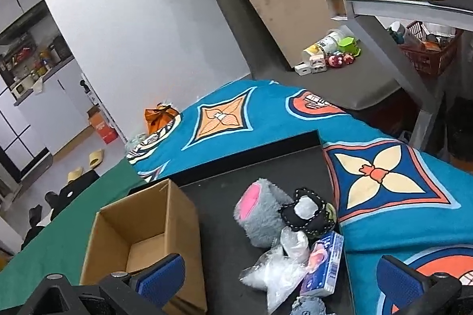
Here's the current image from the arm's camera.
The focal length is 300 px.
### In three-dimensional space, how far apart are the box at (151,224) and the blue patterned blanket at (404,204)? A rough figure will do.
~0.40m

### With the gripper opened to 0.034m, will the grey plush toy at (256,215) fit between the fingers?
Nope.

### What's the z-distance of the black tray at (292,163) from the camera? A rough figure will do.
Close to 0.51m.

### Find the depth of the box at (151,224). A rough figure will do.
It's 0.47m away.

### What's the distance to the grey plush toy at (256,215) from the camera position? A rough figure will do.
It's about 0.37m away.

